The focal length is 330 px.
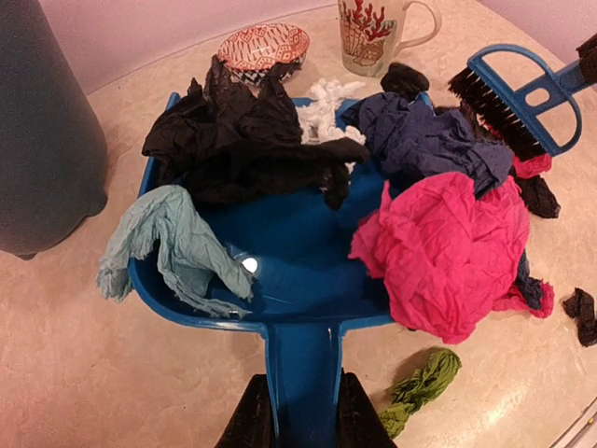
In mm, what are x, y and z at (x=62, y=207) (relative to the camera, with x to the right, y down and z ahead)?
(-241, -17, 275)

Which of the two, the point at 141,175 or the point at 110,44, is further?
the point at 110,44

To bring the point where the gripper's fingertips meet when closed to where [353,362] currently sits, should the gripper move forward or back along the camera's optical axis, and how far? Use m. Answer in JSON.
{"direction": "forward", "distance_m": 0.149}

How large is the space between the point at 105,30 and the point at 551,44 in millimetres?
881

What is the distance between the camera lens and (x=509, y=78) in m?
0.406

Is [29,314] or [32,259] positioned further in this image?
[32,259]

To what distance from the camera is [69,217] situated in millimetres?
292

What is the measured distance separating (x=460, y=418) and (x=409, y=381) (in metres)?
0.060

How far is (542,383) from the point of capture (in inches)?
8.33

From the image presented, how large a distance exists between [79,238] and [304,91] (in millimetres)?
328

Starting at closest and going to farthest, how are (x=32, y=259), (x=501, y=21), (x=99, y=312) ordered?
(x=99, y=312)
(x=32, y=259)
(x=501, y=21)

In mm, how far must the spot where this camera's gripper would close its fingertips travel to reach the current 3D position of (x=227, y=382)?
177

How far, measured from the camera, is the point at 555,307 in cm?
24.3

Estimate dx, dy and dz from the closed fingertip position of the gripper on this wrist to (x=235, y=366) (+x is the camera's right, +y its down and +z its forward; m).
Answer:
(-0.053, 0.064, 0.154)

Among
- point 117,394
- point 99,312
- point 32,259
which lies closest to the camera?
point 117,394

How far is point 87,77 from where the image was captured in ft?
1.518

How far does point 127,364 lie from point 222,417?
0.101 m

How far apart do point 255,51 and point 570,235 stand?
46.3 cm

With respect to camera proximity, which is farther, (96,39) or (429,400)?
(96,39)

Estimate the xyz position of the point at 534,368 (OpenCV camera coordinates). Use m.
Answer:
(0.207, 0.126, 0.220)

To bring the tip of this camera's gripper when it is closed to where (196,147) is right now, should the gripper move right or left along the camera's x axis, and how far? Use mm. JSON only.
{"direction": "left", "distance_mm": 39}

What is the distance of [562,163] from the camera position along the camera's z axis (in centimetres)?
32.2

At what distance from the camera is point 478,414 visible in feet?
0.687

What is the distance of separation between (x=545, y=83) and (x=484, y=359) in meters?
0.220

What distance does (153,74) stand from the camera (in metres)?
0.461

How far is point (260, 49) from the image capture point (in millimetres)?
419

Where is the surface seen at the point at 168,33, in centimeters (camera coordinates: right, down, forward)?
(-23.0, -33.5, 47.9)
